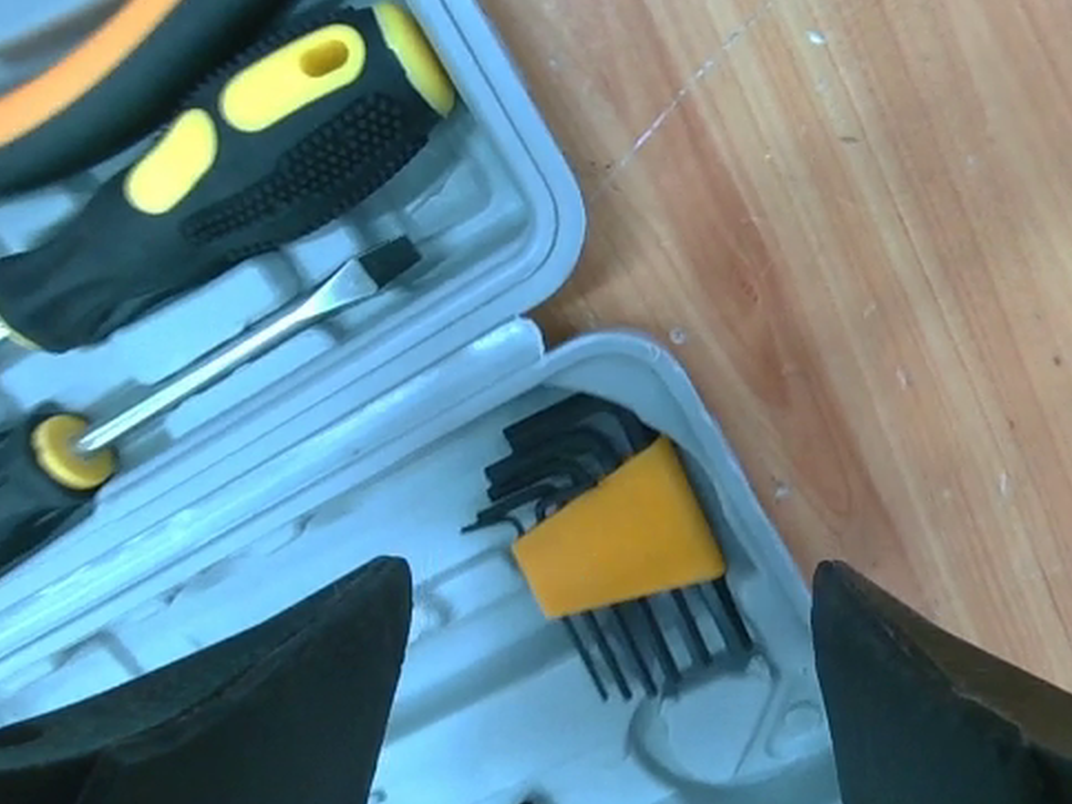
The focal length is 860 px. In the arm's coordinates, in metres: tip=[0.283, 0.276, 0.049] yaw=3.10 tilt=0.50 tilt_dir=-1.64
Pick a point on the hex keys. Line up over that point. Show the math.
Hex keys: at (607, 541)
Where the gripper would land: (609, 542)
Gap right in the image ≈ 0.000 m
Gap up in the image ≈ 0.000 m
Image right, in the arm's axes = (cos(yaw), sin(yaw)) = (cos(3.10), sin(3.10)) = (-0.999, 0.042)
Image up, in the arm's axes = (-sin(yaw), cos(yaw)) = (-0.042, -0.999)
Move = gap right × image right + gap up × image up = 0.000 × (-0.999, 0.042) + 0.000 × (-0.042, -0.999) = (0.000, 0.000) m
Target = tip + move = (0.283, 0.276) + (0.000, 0.000) = (0.283, 0.276) m
Length of the move = √(0.000² + 0.000²) = 0.000 m
Lined up already (within 0.02 m)? 0.000 < 0.02, so yes
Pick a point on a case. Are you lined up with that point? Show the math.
Case: at (572, 209)
Where the gripper would land: (609, 542)
Gap right in the image ≈ -0.005 m
Gap up in the image ≈ 0.061 m
Image right, in the arm's axes = (cos(yaw), sin(yaw)) = (cos(3.10), sin(3.10)) = (-0.999, 0.042)
Image up, in the arm's axes = (-sin(yaw), cos(yaw)) = (-0.042, -0.999)
Move = gap right × image right + gap up × image up = -0.005 × (-0.999, 0.042) + 0.061 × (-0.042, -0.999) = (0.002, -0.061) m
Target = tip + move = (0.283, 0.276) + (0.002, -0.061) = (0.285, 0.215) m
Length of the move = √(0.002² + (-0.061)²) = 0.061 m
Lined up (within 0.02 m)? 0.061 ≥ 0.02, so no
